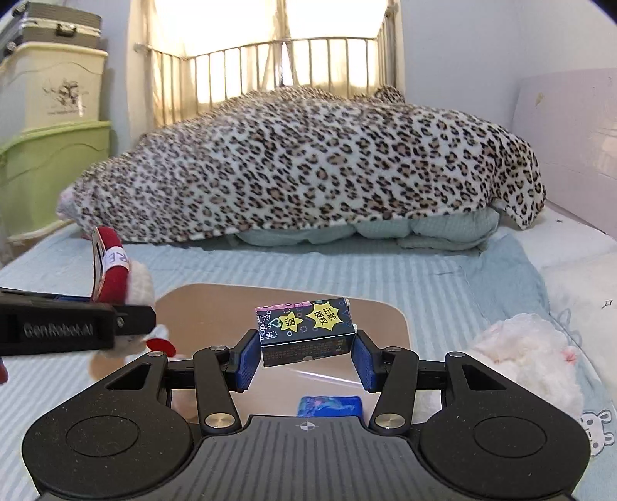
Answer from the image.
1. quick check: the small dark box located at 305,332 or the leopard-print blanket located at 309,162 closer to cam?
small dark box
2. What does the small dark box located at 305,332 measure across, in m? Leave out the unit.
0.028
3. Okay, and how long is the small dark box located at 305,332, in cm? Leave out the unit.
4.3
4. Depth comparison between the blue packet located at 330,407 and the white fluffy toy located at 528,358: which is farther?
blue packet
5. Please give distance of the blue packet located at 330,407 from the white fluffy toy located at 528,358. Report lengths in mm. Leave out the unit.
199
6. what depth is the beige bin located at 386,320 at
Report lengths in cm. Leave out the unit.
29.4
